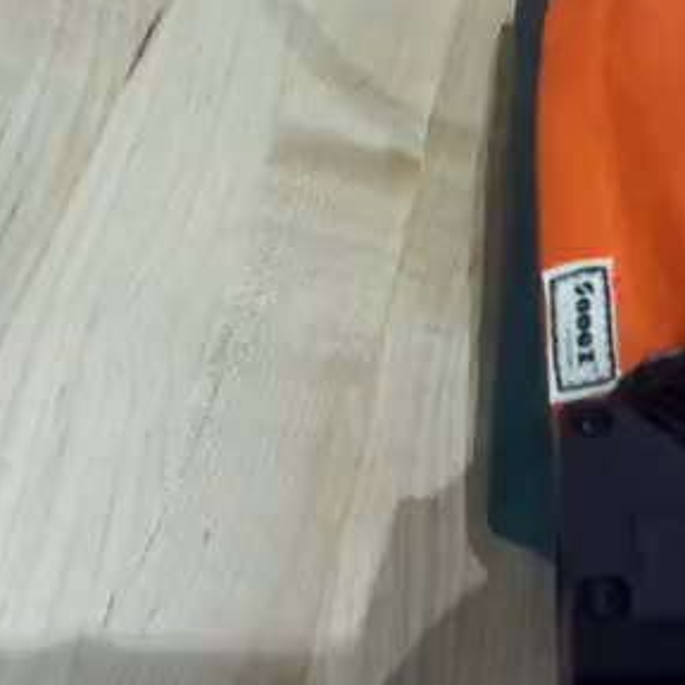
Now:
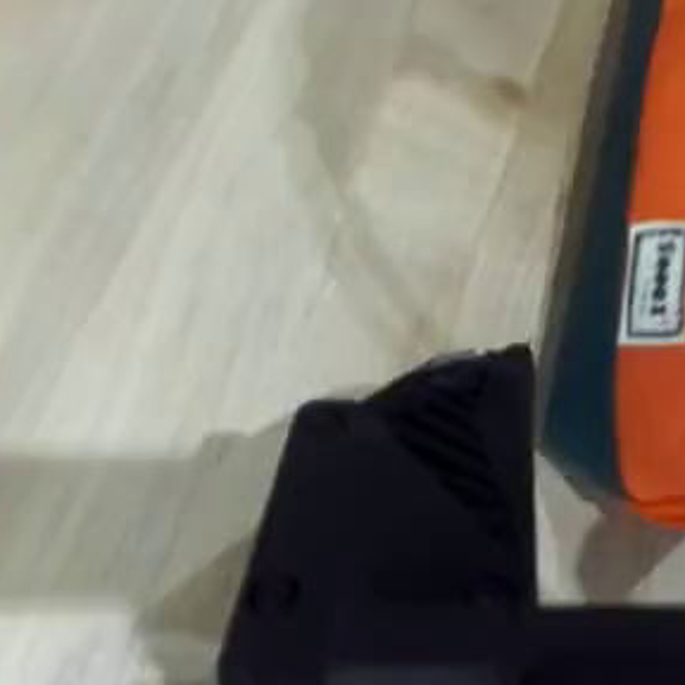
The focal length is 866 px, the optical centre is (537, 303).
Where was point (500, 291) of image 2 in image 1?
[418, 369]
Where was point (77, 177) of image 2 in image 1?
out of view
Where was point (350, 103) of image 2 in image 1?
[222, 202]
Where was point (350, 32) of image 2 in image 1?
[213, 129]
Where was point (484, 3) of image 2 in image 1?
[357, 78]
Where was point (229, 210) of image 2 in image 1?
[95, 336]
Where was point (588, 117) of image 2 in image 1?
[489, 172]
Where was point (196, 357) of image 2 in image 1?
[72, 504]
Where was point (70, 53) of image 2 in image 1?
out of view
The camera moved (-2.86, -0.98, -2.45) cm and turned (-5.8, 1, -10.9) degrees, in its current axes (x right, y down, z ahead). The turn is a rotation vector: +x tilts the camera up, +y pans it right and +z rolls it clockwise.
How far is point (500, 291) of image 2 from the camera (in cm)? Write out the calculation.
Match in image 1: (418, 369)
Lens distortion: small
Corrected for the turn = (418, 369) rotated by (5.8, -1, 10.9) degrees = (401, 257)
Shift in x = 401 - 500 = -99 px
Pixels from centre = 401 - 537 = -136 px
Depth = (focal length · move right - pixels from centre · move ahead) / shift = (866 · (-2.86) - (-136) · (-2.45)) / (-99) = (-2476.76 - 333.2) / (-99) = -2809.96 / (-99) = 28.4 cm
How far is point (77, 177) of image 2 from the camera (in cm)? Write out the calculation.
Match in image 1: out of view, so can't triangulate
Estimated depth ≈ 23.0 cm
